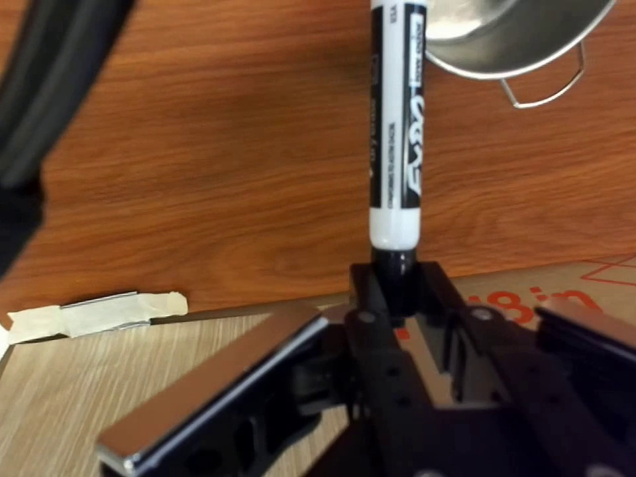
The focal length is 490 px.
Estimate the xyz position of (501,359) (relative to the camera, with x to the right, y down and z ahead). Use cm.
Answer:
(3.8, 2.5, 10.1)

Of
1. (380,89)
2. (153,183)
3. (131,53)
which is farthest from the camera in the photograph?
(153,183)

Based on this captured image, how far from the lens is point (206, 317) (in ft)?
1.04

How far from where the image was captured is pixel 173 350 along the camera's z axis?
11.43 inches

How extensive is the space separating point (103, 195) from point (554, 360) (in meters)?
0.25

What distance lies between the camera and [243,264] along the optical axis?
1.020ft

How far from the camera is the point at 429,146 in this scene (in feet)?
0.92

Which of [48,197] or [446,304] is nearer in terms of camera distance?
[446,304]

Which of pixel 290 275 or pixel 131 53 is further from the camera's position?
pixel 290 275

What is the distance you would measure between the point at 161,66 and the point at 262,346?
188 millimetres

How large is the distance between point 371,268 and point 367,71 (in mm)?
137

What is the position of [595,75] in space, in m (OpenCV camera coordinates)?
(0.153, -0.090, 0.269)

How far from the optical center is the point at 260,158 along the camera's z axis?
0.910 ft

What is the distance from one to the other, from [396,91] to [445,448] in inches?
4.21

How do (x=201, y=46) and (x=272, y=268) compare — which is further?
(x=272, y=268)

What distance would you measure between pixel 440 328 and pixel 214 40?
0.606 feet

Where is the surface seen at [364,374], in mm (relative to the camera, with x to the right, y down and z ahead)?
(10, 28, 99)

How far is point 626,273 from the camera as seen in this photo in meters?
0.31

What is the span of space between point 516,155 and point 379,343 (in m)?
0.22

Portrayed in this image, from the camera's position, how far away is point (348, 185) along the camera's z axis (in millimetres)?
290

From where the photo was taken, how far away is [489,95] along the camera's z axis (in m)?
0.27

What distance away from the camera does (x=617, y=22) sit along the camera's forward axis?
0.26 m

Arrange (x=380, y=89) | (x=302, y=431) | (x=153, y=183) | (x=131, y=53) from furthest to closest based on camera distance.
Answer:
(x=153, y=183) > (x=131, y=53) > (x=380, y=89) > (x=302, y=431)
